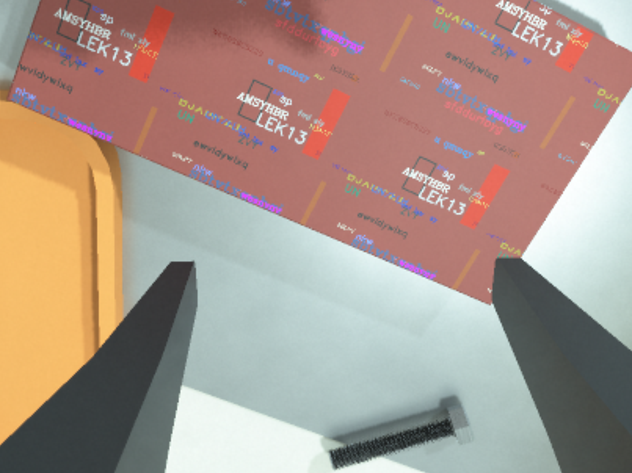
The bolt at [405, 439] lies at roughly 33 cm from the camera.
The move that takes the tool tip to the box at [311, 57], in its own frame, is 0 cm left, 3 cm up and 11 cm forward.
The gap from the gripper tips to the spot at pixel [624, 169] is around 19 cm.
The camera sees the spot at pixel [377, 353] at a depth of 32 cm.
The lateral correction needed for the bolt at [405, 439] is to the right.
